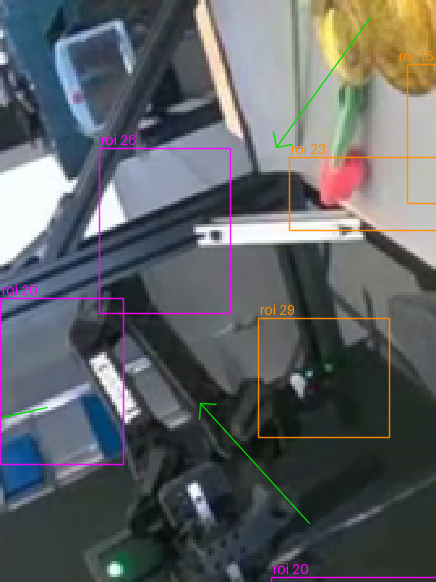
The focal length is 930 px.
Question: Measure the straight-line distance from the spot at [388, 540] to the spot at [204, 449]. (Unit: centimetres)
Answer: About 186.8 cm

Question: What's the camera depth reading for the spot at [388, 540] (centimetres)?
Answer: About 261.2 cm

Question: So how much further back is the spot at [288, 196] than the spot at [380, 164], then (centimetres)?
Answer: About 17.5 cm

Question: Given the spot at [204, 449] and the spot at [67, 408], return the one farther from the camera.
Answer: The spot at [67, 408]

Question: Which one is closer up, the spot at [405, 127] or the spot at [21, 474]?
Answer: The spot at [405, 127]

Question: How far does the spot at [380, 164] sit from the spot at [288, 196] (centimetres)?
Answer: About 18.2 cm

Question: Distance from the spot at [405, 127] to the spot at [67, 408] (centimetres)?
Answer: About 385.1 cm

